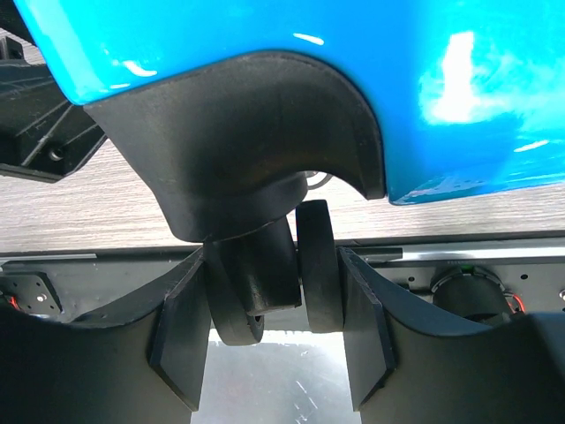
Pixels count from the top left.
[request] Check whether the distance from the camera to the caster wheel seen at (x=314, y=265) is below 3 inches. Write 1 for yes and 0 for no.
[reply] 0
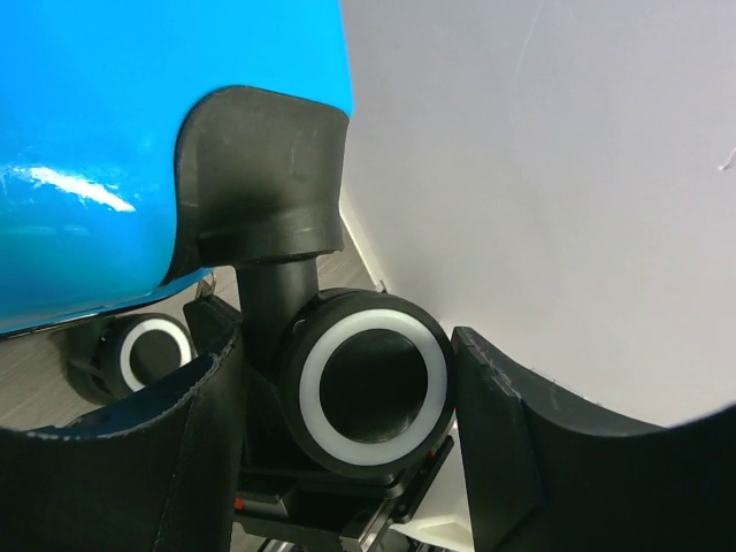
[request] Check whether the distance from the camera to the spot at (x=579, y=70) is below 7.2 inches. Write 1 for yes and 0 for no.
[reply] 0
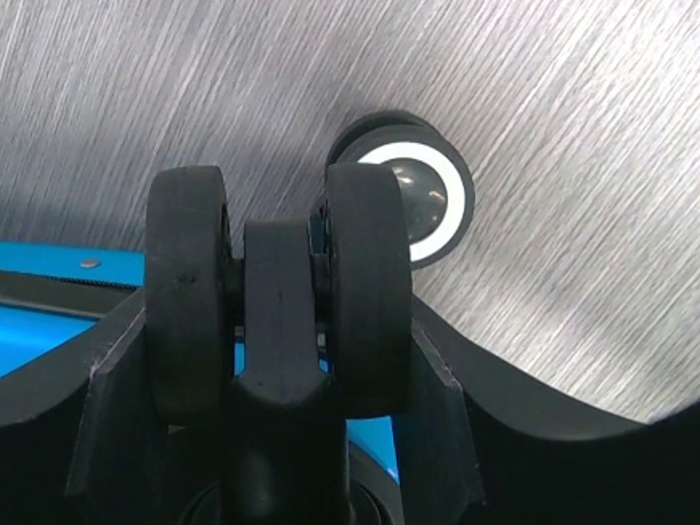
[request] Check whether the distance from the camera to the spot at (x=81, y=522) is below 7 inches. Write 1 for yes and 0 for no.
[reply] 1
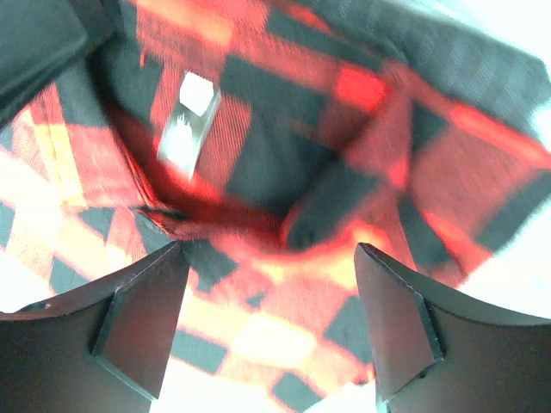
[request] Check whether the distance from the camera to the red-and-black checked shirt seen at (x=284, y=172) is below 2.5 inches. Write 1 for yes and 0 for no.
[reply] 0
